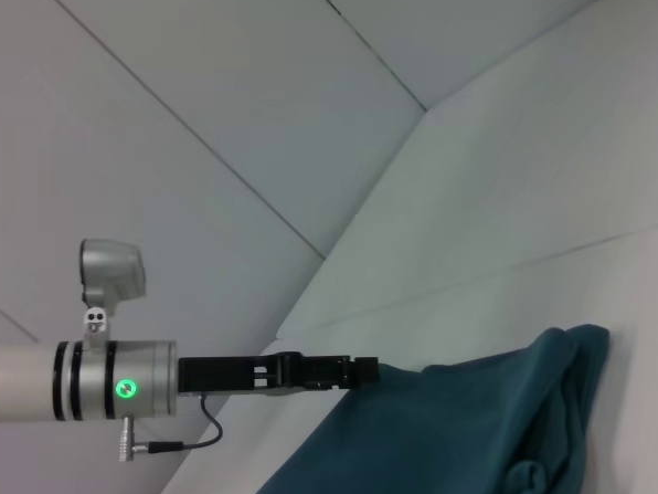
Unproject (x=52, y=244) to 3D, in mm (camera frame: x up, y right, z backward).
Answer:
(3, -391, -952)

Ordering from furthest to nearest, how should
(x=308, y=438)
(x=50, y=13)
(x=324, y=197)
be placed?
(x=324, y=197) → (x=50, y=13) → (x=308, y=438)

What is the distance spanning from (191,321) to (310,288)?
7.46 inches

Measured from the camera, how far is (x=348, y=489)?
21.02 inches

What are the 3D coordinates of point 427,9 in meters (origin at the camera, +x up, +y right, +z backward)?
(0.414, 0.172, -1.179)

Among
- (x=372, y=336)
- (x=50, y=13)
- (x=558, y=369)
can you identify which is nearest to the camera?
(x=558, y=369)

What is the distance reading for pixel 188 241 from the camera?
104.5 cm

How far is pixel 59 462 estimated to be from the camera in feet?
2.926

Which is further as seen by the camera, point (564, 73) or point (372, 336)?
point (564, 73)

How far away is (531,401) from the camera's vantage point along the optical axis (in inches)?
16.38

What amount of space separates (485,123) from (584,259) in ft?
1.639

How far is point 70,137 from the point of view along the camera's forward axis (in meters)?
0.999

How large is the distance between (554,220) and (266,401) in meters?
0.424

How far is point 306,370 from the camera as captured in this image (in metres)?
0.558

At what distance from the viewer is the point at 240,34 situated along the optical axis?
1.179m

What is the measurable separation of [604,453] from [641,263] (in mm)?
158

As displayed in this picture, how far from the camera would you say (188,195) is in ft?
3.490

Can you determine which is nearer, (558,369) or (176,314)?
(558,369)

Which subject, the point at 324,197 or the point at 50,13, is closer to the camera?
the point at 50,13

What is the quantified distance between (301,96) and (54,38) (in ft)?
1.357

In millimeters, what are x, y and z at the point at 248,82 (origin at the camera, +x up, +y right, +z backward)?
(286, -139, -1166)

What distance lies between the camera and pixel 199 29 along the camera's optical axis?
1.143 meters

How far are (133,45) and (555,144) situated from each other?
68.8cm
